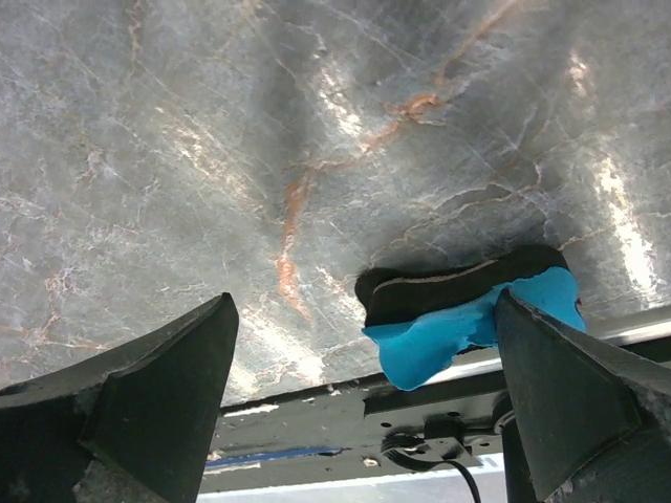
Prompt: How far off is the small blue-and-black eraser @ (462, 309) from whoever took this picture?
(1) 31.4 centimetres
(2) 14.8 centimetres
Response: 2

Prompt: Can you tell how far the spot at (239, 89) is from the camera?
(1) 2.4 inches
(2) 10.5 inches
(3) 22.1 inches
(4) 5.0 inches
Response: 4

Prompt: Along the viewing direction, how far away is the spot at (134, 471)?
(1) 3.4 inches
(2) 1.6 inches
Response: 1

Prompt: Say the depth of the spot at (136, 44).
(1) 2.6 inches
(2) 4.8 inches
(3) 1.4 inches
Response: 2

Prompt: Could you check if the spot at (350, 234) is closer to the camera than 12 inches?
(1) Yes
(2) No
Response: 1

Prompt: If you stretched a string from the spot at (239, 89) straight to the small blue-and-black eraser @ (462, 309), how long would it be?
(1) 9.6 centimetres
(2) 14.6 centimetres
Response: 1

